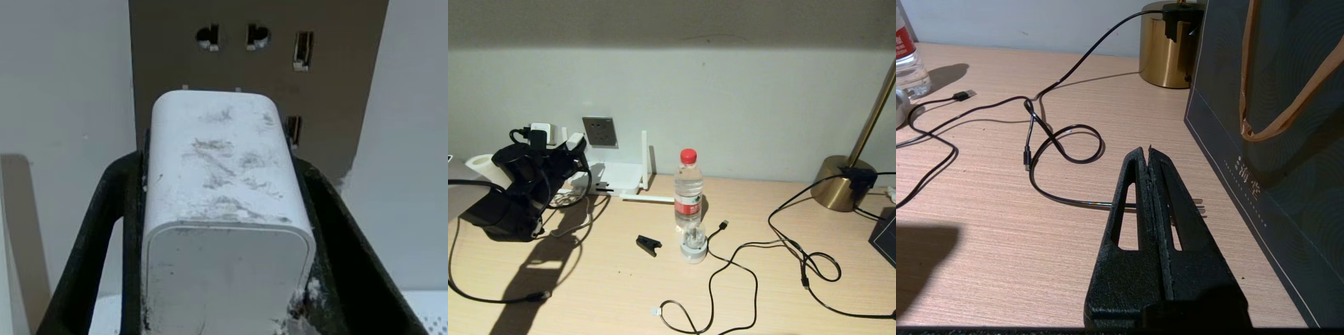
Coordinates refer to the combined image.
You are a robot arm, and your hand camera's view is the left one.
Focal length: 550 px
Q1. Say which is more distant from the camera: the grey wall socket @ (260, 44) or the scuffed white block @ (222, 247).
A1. grey wall socket

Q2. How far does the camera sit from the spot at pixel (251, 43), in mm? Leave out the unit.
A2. 187

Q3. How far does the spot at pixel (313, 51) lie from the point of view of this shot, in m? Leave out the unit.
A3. 0.191

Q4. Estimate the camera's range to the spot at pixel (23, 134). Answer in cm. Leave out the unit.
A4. 20.7

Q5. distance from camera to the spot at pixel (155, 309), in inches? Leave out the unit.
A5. 3.6

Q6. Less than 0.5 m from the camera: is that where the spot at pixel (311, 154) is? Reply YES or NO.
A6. YES.

